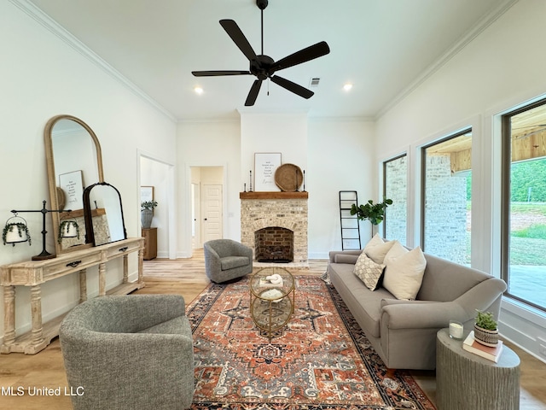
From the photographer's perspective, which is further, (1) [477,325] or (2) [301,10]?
(2) [301,10]

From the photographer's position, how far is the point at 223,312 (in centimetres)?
278

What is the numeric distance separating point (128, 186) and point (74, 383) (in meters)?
3.20

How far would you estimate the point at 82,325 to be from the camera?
4.39ft

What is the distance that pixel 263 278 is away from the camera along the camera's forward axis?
282cm

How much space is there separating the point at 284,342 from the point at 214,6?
131 inches

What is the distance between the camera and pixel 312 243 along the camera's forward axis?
5.36 metres

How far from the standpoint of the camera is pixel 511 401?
1.27 m

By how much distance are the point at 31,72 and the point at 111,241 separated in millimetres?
2085

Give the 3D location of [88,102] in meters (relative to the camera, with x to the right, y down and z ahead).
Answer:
(-2.47, -1.36, 3.03)

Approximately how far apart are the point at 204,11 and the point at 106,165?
8.19ft

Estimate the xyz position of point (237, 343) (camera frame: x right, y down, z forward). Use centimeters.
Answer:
(-34, 132, 216)

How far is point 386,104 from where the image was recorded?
4.57 metres

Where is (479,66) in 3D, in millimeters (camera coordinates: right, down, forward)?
(2288, -1540, 2518)

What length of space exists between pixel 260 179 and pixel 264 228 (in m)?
1.09

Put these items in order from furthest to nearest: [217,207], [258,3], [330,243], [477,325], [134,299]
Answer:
1. [217,207]
2. [330,243]
3. [258,3]
4. [134,299]
5. [477,325]

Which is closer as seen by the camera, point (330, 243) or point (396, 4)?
point (396, 4)

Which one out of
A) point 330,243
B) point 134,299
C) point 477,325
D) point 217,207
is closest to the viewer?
point 477,325

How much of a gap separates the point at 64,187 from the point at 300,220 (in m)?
3.81

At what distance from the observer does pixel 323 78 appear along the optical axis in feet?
11.6

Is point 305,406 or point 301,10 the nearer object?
point 305,406

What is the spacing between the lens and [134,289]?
344 cm

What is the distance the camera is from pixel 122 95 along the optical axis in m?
3.62
